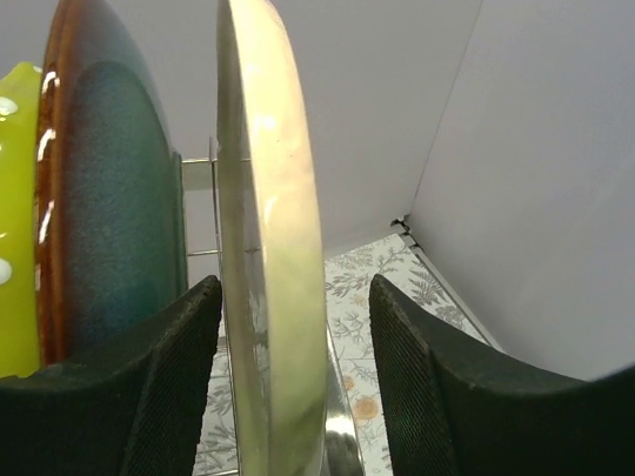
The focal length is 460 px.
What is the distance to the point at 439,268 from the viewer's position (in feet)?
2.61

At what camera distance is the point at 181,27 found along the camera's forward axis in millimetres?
412

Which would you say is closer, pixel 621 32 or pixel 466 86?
pixel 621 32

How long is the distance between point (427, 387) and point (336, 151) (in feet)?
1.81

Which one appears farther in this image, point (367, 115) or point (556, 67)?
point (367, 115)

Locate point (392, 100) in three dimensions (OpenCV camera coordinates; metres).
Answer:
(0.097, -0.179, 0.601)

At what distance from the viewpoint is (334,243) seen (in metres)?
0.76

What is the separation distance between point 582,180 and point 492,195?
0.14 meters

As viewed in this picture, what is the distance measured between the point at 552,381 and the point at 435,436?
2.3 centimetres

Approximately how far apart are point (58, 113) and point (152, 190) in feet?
0.11

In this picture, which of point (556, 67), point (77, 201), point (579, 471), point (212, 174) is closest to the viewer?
point (579, 471)

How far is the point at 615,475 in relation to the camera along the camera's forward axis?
41mm

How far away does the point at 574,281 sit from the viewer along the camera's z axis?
0.55m

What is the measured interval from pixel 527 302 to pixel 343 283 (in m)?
0.26

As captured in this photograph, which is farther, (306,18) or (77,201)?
(306,18)

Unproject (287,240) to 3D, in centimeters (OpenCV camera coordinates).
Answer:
(-0.6, 0.0, 9.3)

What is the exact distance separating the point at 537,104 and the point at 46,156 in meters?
0.54

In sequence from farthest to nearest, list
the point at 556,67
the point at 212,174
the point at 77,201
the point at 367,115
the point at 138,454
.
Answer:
1. the point at 367,115
2. the point at 556,67
3. the point at 212,174
4. the point at 77,201
5. the point at 138,454

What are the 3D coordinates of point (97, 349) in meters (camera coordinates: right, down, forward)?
(-0.042, 0.021, 0.087)

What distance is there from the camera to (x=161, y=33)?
1.335ft

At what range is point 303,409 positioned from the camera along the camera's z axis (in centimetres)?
9.8

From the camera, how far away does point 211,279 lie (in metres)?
0.14

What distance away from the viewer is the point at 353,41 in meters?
0.51
